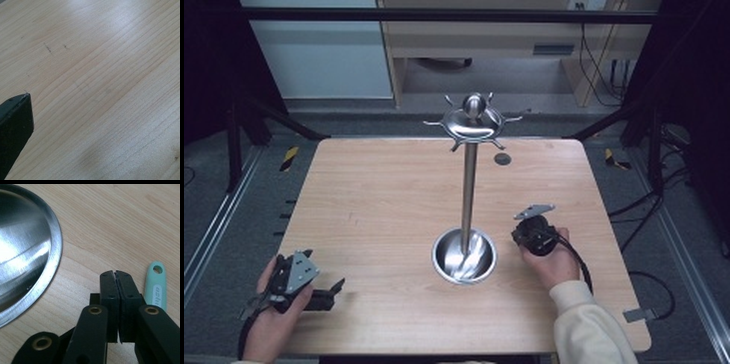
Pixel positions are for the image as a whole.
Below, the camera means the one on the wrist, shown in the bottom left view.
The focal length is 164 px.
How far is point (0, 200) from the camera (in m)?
0.153
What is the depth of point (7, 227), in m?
0.146
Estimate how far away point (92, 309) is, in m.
0.071
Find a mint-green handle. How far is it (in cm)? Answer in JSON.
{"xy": [156, 285], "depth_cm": 12.9}
